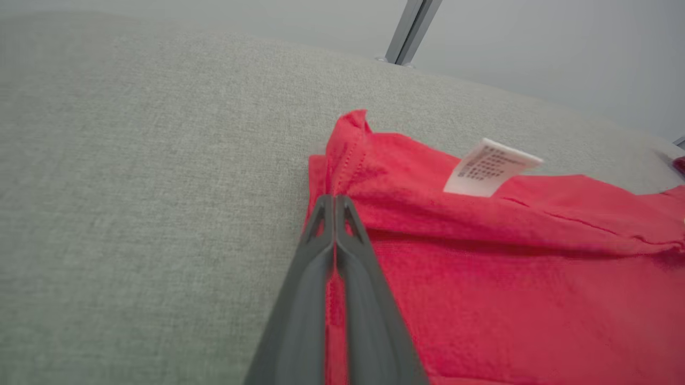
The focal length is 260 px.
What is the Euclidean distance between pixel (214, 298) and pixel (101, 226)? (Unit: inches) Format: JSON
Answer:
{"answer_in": 2.6}
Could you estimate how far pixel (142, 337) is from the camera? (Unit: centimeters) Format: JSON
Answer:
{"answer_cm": 9.9}
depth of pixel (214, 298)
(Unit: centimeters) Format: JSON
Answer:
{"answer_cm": 11.3}
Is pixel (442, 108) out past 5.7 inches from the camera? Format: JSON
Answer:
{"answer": true}
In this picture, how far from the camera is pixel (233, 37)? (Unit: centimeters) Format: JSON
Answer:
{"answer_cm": 26.5}
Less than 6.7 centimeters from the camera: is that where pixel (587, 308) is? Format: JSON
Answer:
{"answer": false}
